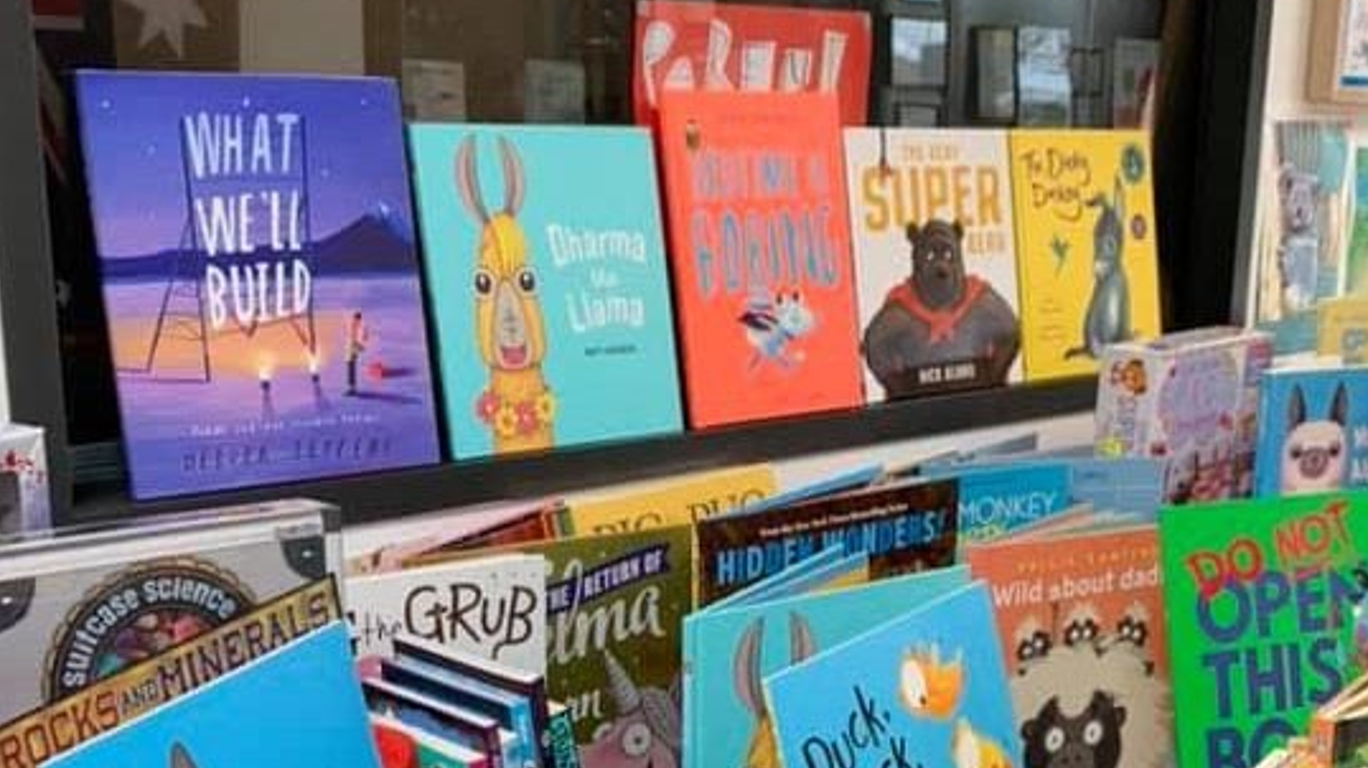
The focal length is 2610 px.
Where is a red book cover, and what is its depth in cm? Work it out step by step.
Pixel: (761, 253)
Edges: (743, 95), (776, 415)
Span in pixels = √((776 - 743)² + (415 - 95)²) = 322 px
Physical span ≈ 25.9 cm
Distance = focal length · physical span / span in pixels = 2610 · 25.9 / 322 = 209.9 cm
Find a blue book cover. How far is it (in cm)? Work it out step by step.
Pixel: (255, 275)
Edges: (204, 77), (311, 479)
Span in pixels = √((311 - 204)² + (479 - 77)²) = 416 px
Physical span ≈ 28.9 cm
Distance = focal length · physical span / span in pixels = 2610 · 28.9 / 416 = 181.3 cm
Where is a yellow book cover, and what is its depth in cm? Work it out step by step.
Pixel: (1084, 245)
Edges: (1081, 375), (1084, 130)
Span in pixels = √((1084 - 1081)² + (375 - 130)²) = 245 px
Physical span ≈ 22.3 cm
Distance = focal length · physical span / span in pixels = 2610 · 22.3 / 245 = 237.6 cm
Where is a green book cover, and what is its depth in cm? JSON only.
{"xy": [1272, 621], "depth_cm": 179.8}
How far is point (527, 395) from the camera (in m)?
1.957
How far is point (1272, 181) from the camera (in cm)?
258.5
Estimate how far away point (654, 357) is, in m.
2.036
